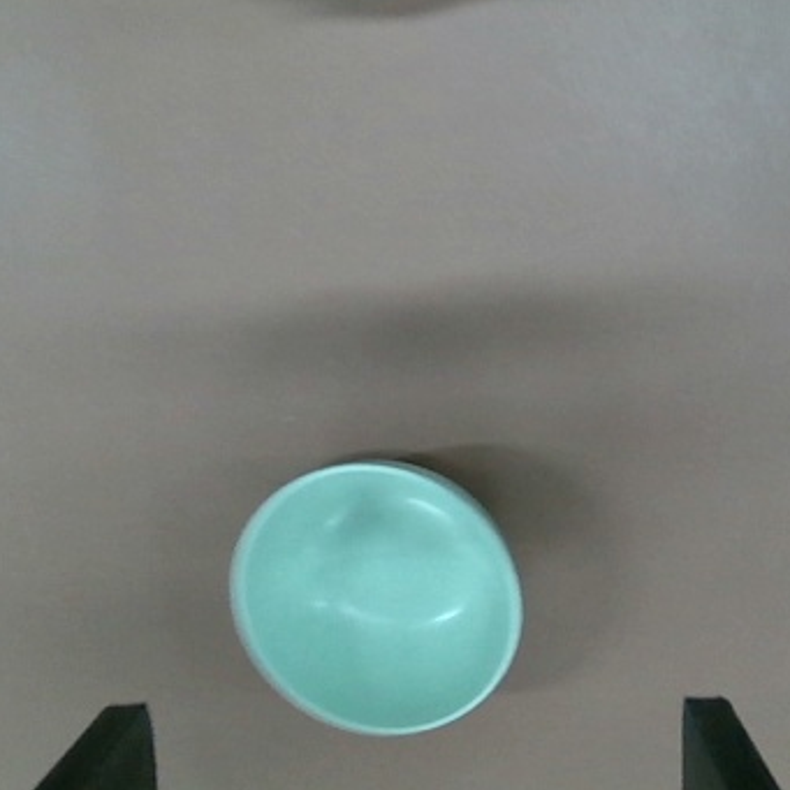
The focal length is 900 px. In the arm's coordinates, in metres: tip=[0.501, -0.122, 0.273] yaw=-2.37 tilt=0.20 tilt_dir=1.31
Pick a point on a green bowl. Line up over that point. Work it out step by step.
Green bowl: at (376, 608)
Spot straight below the gripper: (547, 390)
Error right in the picture ≈ -0.088 m
Error up in the picture ≈ -0.116 m
Picture right, in the arm's axes = (cos(yaw), sin(yaw)) = (cos(-2.37), sin(-2.37)) = (-0.717, -0.697)
Picture up, in the arm's axes = (-sin(yaw), cos(yaw)) = (0.697, -0.717)
Move = error right × picture right + error up × picture up = -0.088 × (-0.717, -0.697) + (-0.116) × (0.697, -0.717) = (-0.018, 0.145) m
New position = tip + move = (0.501, -0.122) + (-0.018, 0.145) = (0.483, 0.023) m
Distance to move = √((-0.018)² + 0.145²) = 0.146 m
Lined up to begin with (within 0.02 m)? 0.146 ≥ 0.02, so no
